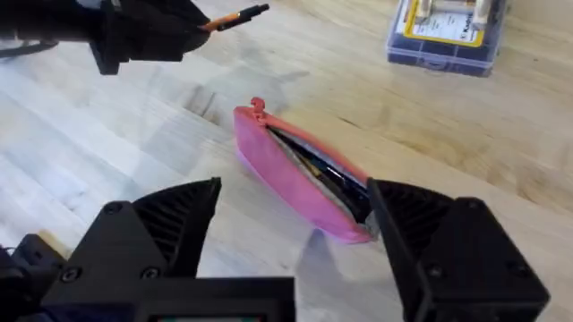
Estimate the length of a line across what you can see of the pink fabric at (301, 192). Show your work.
True size ≈ 19.8 cm
Endpoints: (234, 111), (340, 239)
Apparent size = sqrt((340 - 234)^2 + (239 - 111)^2) = 166 px
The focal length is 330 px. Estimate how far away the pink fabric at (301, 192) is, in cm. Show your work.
Distance = focal length * true size / apparent size = 330 * 19.8 / 166 = 39.4 cm
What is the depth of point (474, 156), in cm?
40.4
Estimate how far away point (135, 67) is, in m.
0.578
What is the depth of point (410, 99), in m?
0.445
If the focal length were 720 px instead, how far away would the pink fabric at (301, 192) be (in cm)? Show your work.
Distance = focal length * true size / apparent size = 720 * 19.8 / 166 = 85.9 cm
